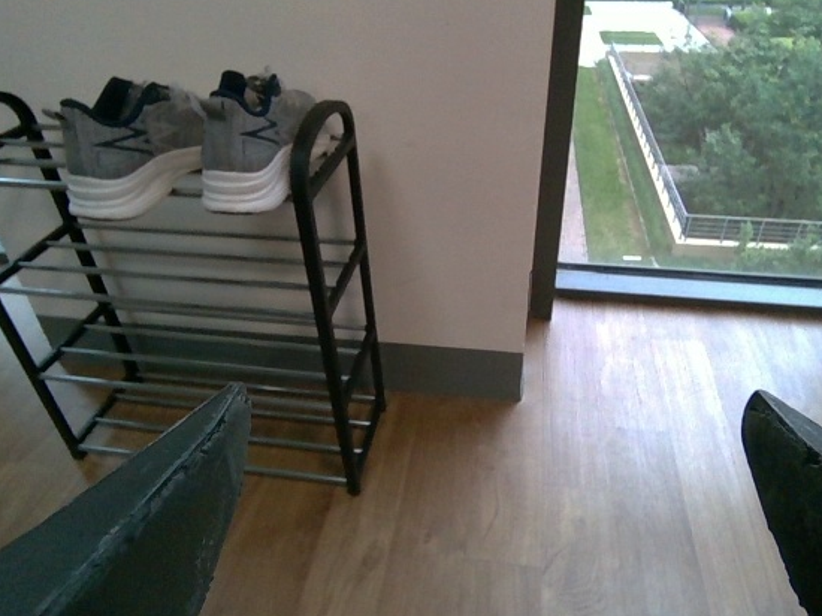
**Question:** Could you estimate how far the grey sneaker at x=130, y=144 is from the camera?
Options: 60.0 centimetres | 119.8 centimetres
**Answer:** 60.0 centimetres

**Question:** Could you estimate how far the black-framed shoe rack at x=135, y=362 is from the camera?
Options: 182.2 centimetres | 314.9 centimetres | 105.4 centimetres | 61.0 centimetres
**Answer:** 105.4 centimetres

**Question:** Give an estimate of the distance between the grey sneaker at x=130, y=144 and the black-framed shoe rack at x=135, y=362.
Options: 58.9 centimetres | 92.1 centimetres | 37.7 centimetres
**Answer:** 58.9 centimetres

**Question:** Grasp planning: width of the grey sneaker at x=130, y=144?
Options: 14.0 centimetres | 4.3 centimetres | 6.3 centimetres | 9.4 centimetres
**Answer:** 14.0 centimetres

